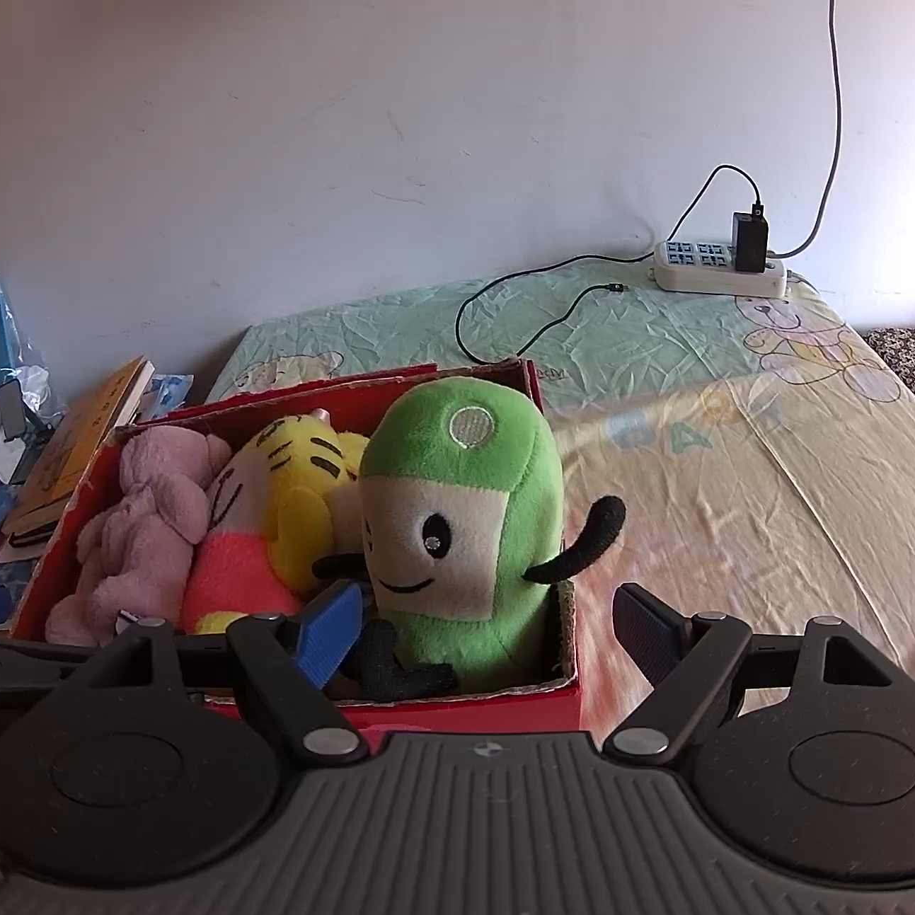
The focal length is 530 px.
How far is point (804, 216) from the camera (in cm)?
62.3
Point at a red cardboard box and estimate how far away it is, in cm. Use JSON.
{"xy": [355, 404], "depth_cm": 29.9}
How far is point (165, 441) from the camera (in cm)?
25.4
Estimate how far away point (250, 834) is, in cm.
3.9
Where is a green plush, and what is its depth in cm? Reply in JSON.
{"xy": [461, 468], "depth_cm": 16.2}
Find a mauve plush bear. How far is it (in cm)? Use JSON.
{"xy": [135, 550], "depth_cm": 20.0}
